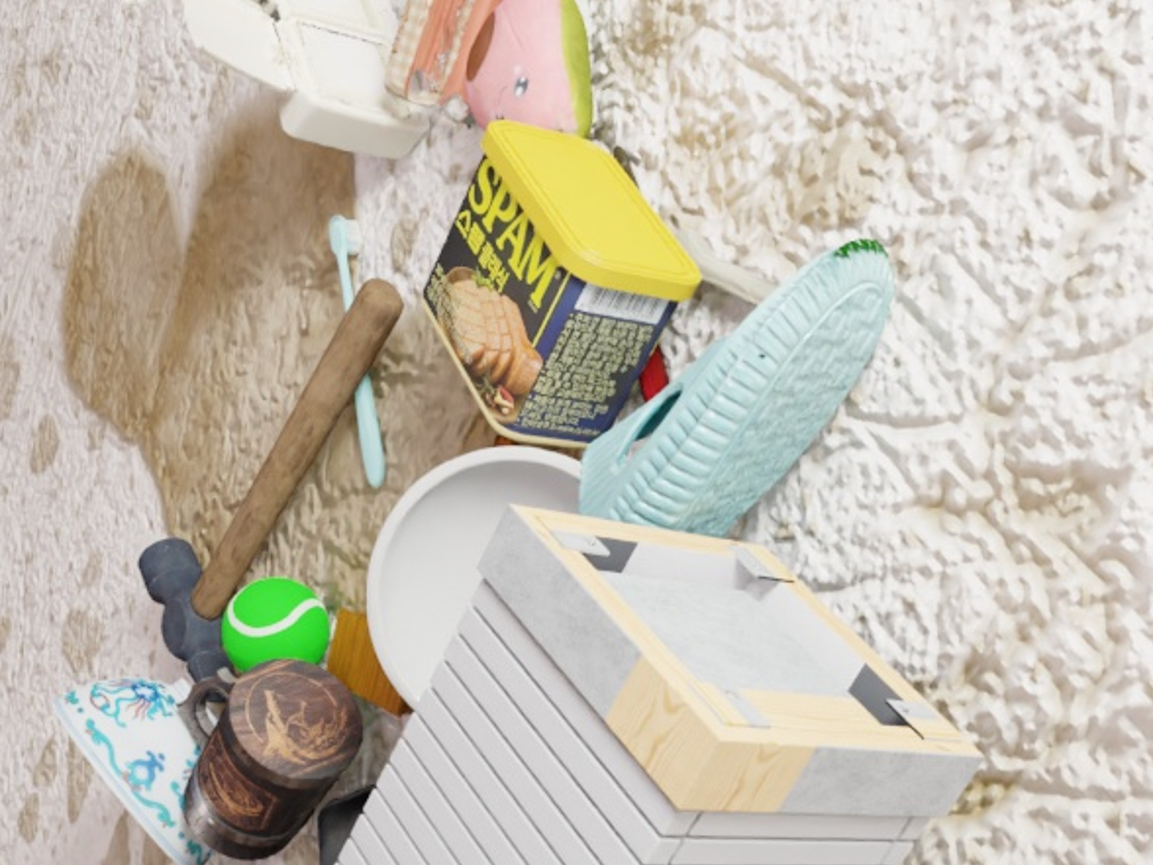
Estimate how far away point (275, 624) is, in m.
1.064
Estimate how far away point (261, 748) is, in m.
1.026
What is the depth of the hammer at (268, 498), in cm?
113.0
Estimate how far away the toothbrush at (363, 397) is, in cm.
110.3
